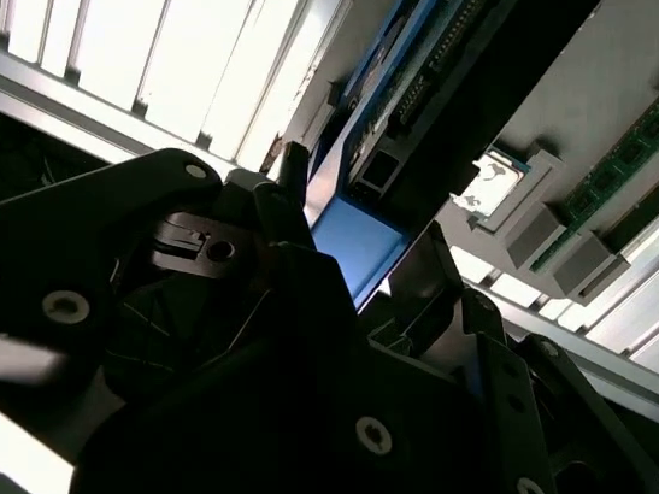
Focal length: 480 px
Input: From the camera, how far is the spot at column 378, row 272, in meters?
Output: approximately 0.121 m
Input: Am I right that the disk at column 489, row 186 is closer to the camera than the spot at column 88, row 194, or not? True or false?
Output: false
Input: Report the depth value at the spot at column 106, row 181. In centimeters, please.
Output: approximately 9.0 cm
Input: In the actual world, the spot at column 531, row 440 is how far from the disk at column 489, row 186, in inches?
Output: approximately 7.7 in
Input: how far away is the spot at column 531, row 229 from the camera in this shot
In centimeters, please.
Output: approximately 27.4 cm
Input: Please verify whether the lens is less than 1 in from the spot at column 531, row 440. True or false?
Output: false
